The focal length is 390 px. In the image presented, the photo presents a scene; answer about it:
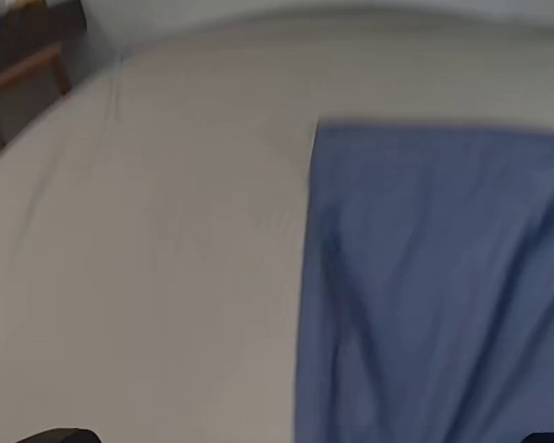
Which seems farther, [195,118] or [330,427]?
[195,118]

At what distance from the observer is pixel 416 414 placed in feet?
0.652

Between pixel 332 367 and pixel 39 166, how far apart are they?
1.883 ft

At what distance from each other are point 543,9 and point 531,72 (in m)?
0.680

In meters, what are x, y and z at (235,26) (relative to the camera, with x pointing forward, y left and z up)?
(1.203, 0.148, 0.657)

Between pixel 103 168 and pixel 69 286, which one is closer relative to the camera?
pixel 69 286

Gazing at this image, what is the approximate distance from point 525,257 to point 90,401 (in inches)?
14.08

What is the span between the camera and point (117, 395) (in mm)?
241

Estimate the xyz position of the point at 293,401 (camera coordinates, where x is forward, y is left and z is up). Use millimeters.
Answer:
(224, -9, -112)

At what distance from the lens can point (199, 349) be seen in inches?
10.41

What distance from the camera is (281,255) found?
0.331 meters

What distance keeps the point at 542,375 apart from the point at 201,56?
0.971 meters

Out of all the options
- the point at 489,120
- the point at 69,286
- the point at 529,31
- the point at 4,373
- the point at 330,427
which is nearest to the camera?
the point at 330,427

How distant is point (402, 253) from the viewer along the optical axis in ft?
0.996

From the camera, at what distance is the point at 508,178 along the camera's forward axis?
36.4 centimetres

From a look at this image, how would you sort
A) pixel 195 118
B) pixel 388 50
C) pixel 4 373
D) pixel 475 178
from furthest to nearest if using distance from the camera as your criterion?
pixel 388 50 → pixel 195 118 → pixel 475 178 → pixel 4 373

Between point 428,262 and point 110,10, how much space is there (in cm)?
147.4

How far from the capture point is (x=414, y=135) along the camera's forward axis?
46.5 centimetres

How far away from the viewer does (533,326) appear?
227 millimetres

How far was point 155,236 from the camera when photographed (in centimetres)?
37.5

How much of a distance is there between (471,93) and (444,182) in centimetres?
31.6

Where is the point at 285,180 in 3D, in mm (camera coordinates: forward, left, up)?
(422, -9, 45)

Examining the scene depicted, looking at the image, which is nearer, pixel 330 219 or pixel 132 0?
pixel 330 219
